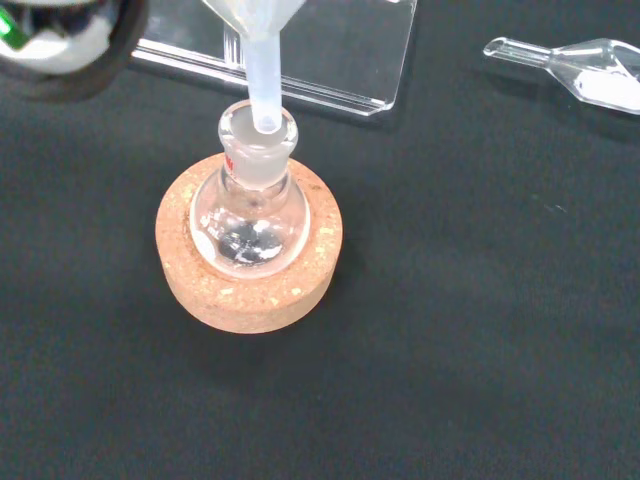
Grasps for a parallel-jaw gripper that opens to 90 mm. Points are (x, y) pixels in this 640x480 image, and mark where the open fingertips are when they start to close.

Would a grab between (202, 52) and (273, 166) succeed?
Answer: Yes

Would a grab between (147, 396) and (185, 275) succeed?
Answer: No

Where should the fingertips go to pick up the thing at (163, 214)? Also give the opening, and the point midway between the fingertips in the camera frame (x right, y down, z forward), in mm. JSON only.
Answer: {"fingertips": [[201, 93], [314, 101]], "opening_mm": 34, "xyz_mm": [-19, -43, 183]}

